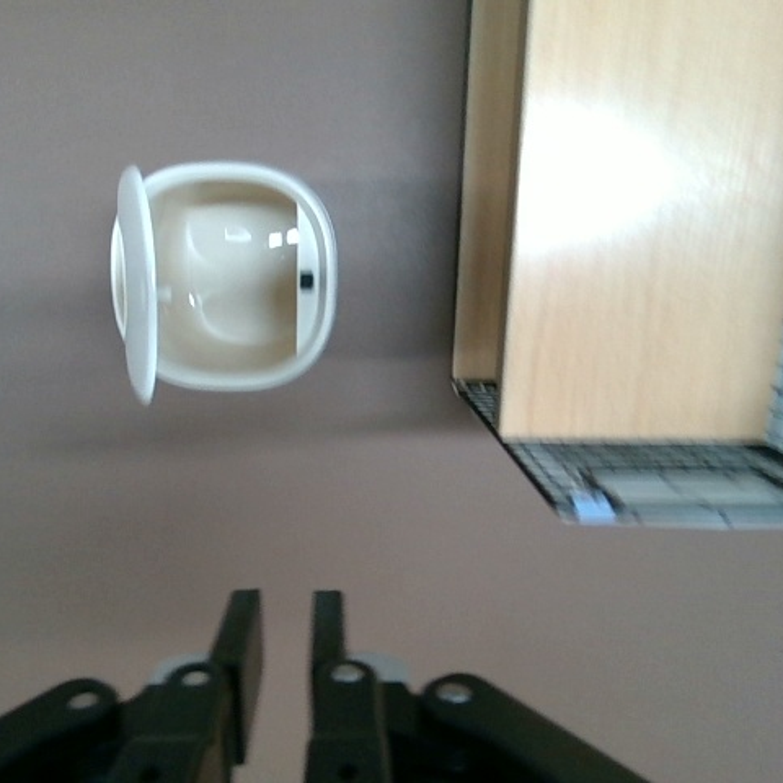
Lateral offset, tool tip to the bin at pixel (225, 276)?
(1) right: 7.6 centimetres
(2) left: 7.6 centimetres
2
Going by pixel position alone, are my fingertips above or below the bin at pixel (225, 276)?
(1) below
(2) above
1
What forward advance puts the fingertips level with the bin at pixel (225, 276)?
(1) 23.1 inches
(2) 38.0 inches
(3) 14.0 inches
3
